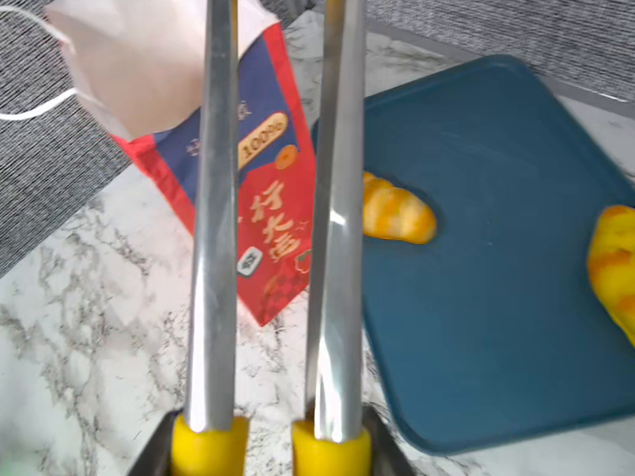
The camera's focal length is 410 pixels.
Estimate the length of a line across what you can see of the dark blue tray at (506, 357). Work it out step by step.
Real size ~ 38.6 cm
Opposite edges: (502, 57), (585, 425)
Size in pixels = sqrt((585 - 502)**2 + (425 - 57)**2) = 377 px
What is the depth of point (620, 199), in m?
0.38
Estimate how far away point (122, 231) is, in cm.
56.6
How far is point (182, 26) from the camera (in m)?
0.39
